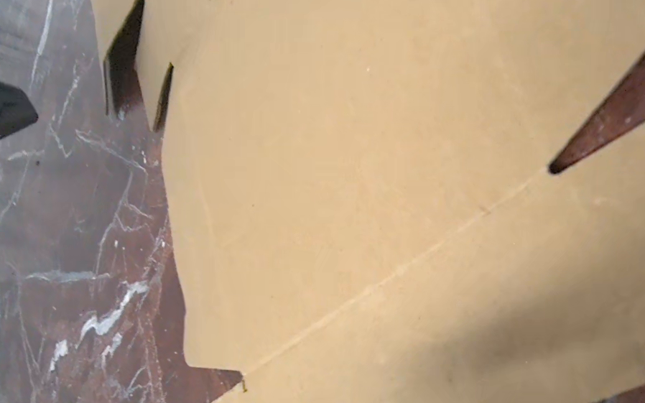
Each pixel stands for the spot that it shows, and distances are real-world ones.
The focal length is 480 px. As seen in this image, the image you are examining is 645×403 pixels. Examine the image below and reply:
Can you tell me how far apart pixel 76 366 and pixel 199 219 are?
19.5cm

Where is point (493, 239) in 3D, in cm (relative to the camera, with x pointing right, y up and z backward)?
(4.6, -1.0, -12.6)

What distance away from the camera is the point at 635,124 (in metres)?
0.106

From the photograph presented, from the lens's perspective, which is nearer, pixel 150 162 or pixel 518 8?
pixel 518 8

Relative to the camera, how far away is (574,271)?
0.354ft

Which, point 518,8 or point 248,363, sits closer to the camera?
point 518,8

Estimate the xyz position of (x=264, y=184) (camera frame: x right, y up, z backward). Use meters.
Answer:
(-0.022, 0.005, -0.211)

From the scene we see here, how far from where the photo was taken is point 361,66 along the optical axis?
175 millimetres

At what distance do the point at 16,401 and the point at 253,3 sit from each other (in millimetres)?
440

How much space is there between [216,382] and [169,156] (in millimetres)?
119

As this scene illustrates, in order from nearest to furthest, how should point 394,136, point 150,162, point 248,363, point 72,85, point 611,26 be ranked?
1. point 611,26
2. point 394,136
3. point 248,363
4. point 150,162
5. point 72,85

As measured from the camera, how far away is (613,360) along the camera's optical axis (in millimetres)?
97

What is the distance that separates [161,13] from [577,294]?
27.7 cm

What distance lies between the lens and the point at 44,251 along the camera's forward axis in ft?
1.496

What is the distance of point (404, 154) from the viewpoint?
0.154m

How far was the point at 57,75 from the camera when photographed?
47.3 cm

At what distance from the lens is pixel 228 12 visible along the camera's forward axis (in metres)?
0.251

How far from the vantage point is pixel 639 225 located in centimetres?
9.9

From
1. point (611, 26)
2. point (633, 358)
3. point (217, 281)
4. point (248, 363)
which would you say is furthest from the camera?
point (217, 281)

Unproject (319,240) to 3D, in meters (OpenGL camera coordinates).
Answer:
(0.000, -0.014, -0.179)

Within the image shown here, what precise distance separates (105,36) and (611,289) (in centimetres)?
33.0

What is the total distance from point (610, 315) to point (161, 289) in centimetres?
23.3

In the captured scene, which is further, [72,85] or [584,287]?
[72,85]
